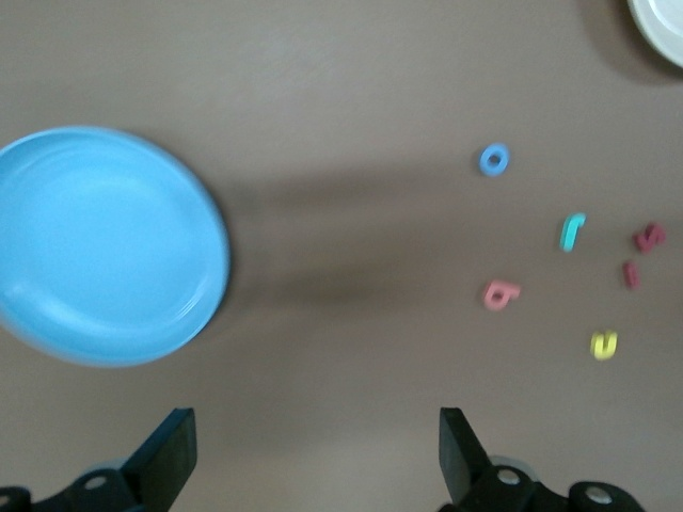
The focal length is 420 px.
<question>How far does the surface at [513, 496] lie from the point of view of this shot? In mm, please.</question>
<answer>96 mm</answer>
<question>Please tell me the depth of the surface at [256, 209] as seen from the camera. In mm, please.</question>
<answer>355 mm</answer>
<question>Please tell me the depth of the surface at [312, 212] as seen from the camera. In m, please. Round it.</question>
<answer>0.36 m</answer>
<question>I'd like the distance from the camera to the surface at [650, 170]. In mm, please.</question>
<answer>376 mm</answer>
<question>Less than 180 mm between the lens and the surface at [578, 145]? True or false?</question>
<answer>False</answer>
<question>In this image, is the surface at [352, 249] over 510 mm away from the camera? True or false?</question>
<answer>False</answer>
